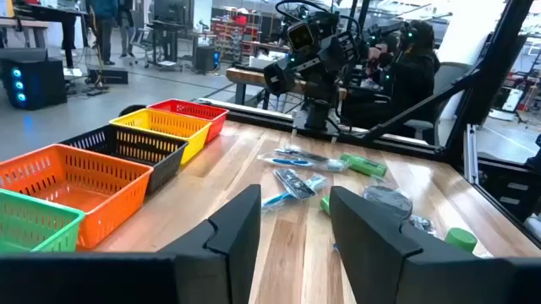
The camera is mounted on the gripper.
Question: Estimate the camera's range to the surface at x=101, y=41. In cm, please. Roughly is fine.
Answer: 402

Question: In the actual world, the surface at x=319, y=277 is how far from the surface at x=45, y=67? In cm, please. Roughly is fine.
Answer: 385

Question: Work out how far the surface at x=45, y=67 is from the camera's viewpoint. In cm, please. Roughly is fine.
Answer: 298

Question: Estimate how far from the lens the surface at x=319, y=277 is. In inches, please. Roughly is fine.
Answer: 12

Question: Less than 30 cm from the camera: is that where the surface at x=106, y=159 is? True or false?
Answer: False

